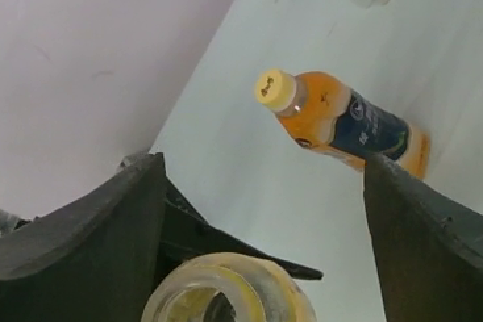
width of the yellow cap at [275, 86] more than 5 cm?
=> no
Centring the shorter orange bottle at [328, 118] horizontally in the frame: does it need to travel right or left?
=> left
